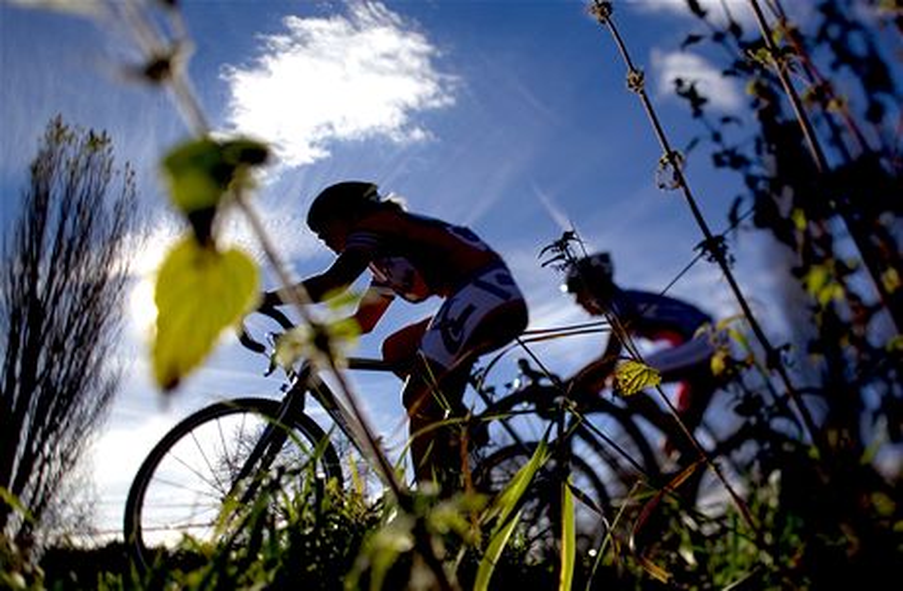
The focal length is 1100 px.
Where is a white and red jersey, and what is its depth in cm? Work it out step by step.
Location: (419, 254)
Edge pixels: (348, 240), (497, 262)
Size in the image = sqrt((497 - 348)**2 + (262 - 240)**2) = 151 px
Real size ~ 47.6 cm
Distance from the camera = focal length * real size / size in the image = 1100 * 47.6 / 151 = 346.8 cm
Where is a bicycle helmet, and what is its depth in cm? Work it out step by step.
Location: (340, 203)
Edge pixels: (307, 220), (375, 185)
Size in the image = sqrt((375 - 307)**2 + (220 - 185)**2) = 76 px
Real size ~ 25.2 cm
Distance from the camera = focal length * real size / size in the image = 1100 * 25.2 / 76 = 364.7 cm
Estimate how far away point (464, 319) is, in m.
3.356
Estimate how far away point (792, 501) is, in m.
2.003
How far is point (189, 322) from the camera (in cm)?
137.4
